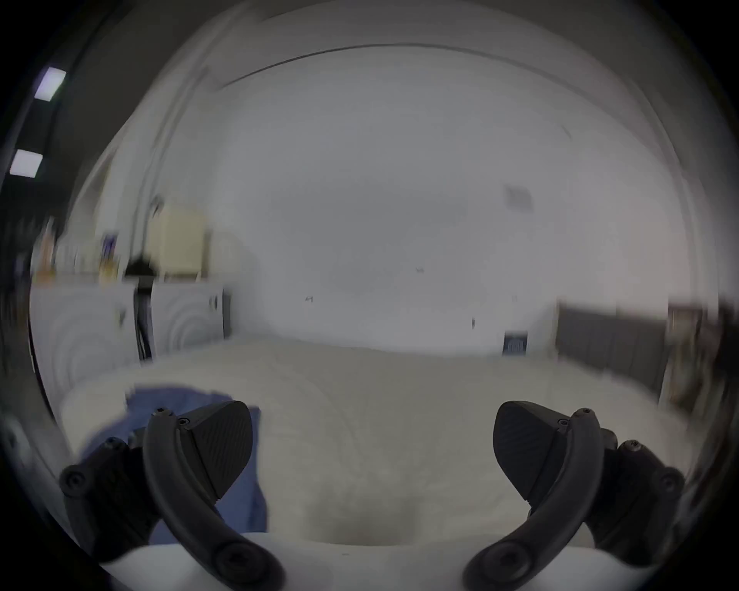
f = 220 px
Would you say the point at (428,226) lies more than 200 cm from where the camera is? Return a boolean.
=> false
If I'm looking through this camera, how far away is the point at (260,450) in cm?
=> 30.5 cm
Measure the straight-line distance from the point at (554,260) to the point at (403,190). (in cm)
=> 107.1 cm
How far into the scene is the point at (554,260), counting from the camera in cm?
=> 107.5 cm
